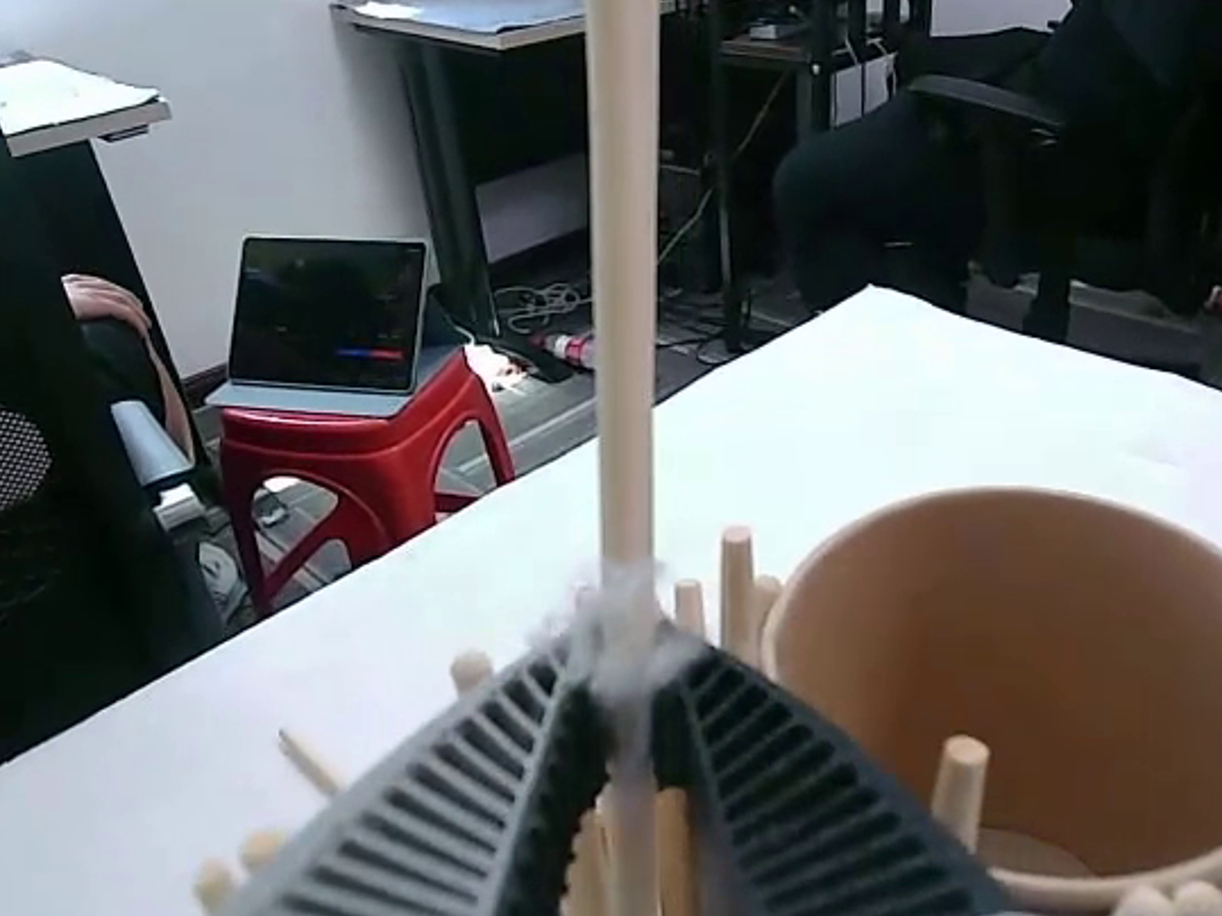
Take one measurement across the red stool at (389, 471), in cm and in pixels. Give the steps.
Physical size ≈ 38.5 cm
Endpoints: (231, 517), (504, 439)
Size in the image = √((504 - 231)² + (517 - 439)²) = 284 px
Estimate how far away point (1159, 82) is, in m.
1.433
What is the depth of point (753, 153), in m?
2.484
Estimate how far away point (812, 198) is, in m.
1.772
